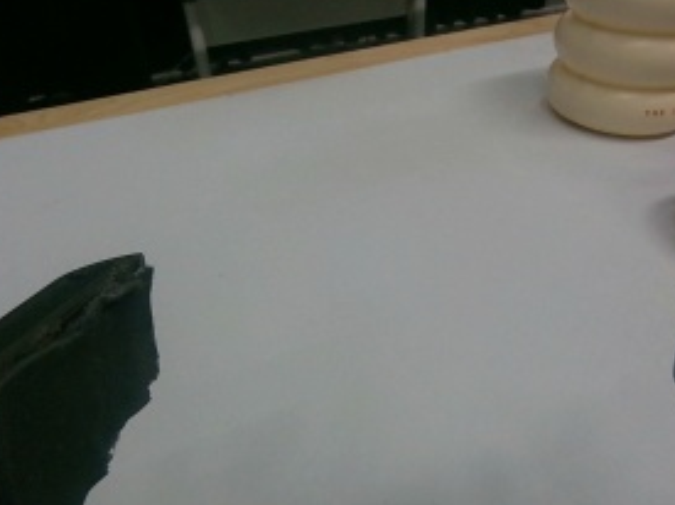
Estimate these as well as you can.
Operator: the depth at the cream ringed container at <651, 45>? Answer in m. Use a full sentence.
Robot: The cream ringed container at <651, 45> has a depth from the camera of 0.298 m.
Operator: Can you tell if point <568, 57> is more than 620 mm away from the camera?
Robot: No
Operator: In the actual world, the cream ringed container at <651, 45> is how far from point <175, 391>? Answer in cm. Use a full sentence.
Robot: The vector from the cream ringed container at <651, 45> to point <175, 391> has a length of 31.2 cm.
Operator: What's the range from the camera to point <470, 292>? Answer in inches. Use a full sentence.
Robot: Seen from the camera, point <470, 292> lies at a depth of 9.3 in.
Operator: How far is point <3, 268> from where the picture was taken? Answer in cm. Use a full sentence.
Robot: The estimated depth of point <3, 268> from the camera is 26.8 cm.
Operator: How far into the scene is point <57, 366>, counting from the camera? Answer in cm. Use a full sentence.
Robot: Point <57, 366> lies at roughly 6.5 cm from the camera.
